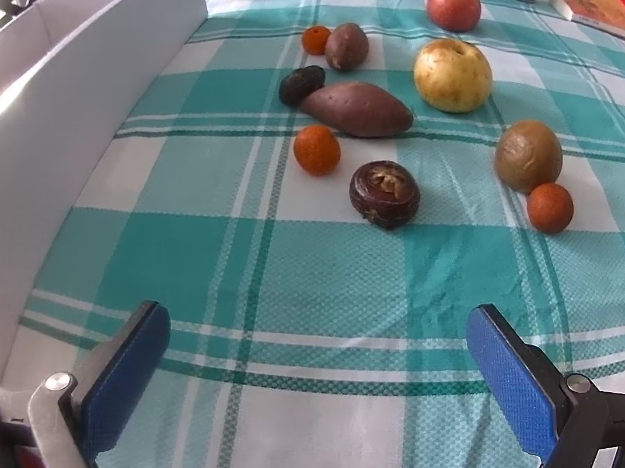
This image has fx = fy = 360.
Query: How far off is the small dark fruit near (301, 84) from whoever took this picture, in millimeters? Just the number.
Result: 269
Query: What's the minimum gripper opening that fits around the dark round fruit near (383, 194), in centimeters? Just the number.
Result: 4.3
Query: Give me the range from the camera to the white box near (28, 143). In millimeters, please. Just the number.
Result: 181
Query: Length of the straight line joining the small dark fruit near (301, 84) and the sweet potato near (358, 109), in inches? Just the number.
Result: 2.3
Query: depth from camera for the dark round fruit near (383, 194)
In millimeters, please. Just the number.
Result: 199
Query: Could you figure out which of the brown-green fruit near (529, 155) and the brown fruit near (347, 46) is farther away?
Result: brown fruit
